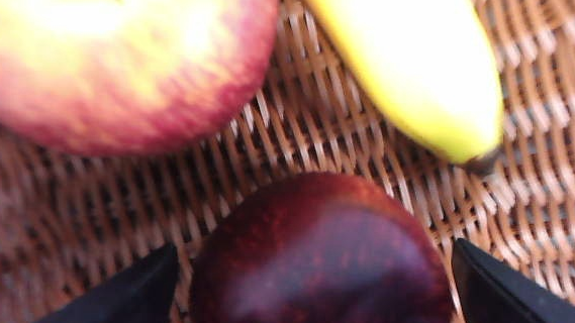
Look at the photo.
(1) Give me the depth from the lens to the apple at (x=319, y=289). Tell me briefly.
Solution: That's 0.091 m.
